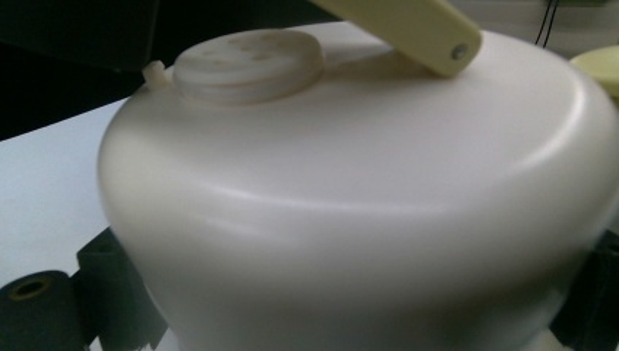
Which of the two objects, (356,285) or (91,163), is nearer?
(356,285)

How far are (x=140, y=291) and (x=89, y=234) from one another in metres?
0.147

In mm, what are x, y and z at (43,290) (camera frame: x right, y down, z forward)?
(-55, 24, 66)

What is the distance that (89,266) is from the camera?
2.93 inches

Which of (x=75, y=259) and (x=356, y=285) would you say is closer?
(x=356, y=285)

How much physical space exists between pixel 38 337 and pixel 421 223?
8.1 centimetres

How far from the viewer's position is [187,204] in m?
0.062

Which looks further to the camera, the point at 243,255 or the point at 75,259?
the point at 75,259

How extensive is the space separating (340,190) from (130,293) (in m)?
0.059

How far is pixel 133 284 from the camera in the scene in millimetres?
77

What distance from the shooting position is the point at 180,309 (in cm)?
6.9

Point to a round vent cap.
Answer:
(248, 65)

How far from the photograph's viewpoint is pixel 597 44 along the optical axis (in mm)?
1010

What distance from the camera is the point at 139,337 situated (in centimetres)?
8.3

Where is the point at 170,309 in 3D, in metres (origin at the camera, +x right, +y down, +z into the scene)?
(-0.032, 0.031, 0.073)

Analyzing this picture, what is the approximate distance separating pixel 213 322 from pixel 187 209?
24 millimetres

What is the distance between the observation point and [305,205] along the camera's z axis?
57 mm

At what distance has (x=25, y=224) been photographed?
0.208m
